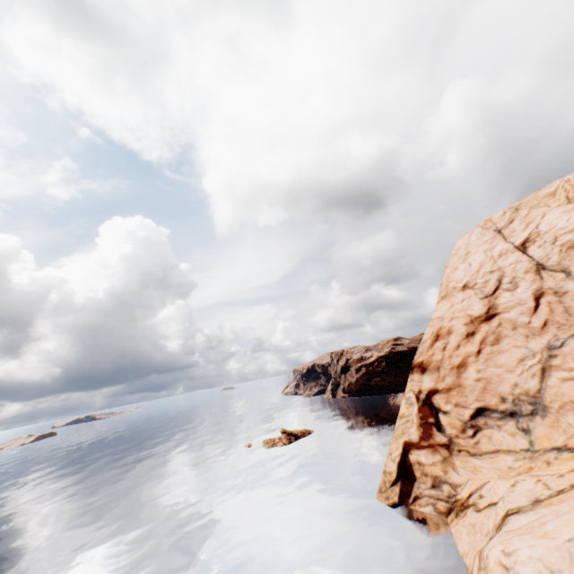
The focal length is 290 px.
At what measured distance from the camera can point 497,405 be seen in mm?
28641

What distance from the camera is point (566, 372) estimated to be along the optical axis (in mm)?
24000

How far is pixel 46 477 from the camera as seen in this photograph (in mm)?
61938

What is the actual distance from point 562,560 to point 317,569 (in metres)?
15.9

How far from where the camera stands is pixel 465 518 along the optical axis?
20438mm

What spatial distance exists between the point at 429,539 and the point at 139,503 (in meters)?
35.5

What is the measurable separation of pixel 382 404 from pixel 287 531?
5364cm

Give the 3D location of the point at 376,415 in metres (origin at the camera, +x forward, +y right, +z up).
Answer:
(61.06, 18.99, -27.38)

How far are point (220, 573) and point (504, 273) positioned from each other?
39.1m

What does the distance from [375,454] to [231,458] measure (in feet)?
82.1

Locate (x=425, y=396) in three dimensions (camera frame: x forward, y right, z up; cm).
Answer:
(3412, 1648, -1306)

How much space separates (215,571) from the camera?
21484 millimetres

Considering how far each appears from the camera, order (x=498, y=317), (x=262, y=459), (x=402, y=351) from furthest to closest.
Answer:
1. (x=402, y=351)
2. (x=262, y=459)
3. (x=498, y=317)

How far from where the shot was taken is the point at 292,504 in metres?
29.5

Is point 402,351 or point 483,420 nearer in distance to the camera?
point 483,420

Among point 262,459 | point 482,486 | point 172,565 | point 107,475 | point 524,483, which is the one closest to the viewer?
point 524,483

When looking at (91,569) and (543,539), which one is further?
(91,569)

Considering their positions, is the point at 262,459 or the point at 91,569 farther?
the point at 262,459

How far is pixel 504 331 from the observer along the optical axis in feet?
99.6

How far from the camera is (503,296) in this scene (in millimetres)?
31859

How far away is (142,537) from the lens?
28.6 metres

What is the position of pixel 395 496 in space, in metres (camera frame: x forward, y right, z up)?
(25.91, 9.76, -18.90)

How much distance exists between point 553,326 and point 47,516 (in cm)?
6495
